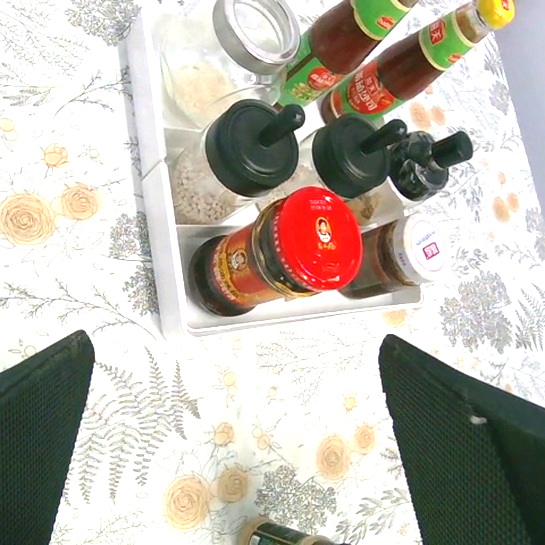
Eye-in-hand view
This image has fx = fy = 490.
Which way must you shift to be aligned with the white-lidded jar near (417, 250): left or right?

right

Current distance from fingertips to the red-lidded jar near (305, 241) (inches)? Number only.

6.0

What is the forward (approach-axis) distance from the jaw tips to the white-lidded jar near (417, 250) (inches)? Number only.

7.8

